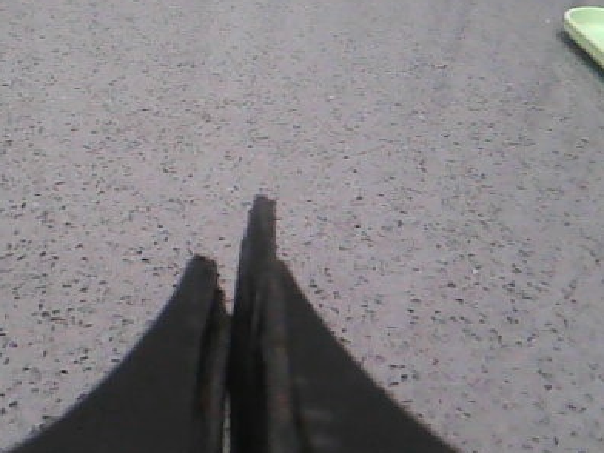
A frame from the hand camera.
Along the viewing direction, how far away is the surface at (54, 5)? 442 mm
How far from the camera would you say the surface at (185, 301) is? 106 mm
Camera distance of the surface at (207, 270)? 118 mm
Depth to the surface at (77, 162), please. 289 mm
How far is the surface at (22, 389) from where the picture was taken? 194 mm
